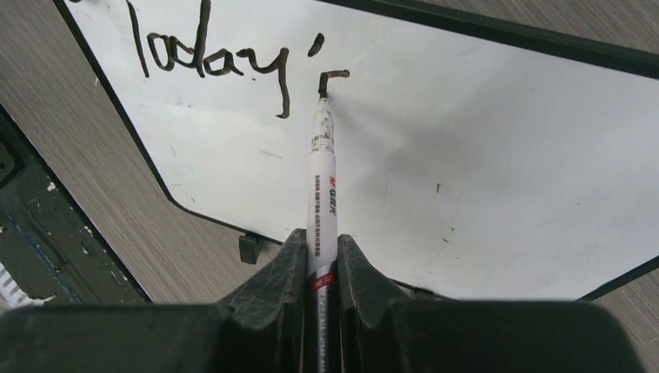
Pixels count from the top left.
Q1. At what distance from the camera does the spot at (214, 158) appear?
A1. About 23.8 cm

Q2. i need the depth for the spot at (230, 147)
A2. About 22.1 cm

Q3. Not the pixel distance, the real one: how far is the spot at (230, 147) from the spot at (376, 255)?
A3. About 13.1 cm

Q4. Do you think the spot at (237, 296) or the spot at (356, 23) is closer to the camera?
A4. The spot at (237, 296)

